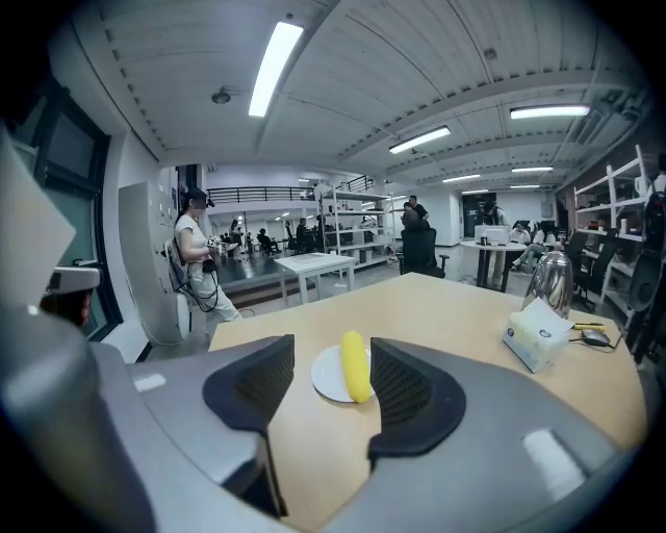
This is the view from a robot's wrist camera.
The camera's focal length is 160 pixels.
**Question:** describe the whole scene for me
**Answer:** a gripper with two dark jaws is reaching over a light wooden table in a big open workspace with long ceiling lights. between the jaws there's a long yellow object on a white plate, with a tissue box and a shiny silver container off to the right. further back there are people, white shelves, desks and office chairs.

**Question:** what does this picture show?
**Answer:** a wide-angle view of a robot gripper lined up around a yellow object on a white plate, in a busy office or lab.

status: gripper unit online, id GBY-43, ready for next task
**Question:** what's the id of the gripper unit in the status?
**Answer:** GBY-43

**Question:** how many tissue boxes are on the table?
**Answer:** just one

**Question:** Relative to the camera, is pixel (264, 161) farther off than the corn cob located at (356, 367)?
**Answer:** yes

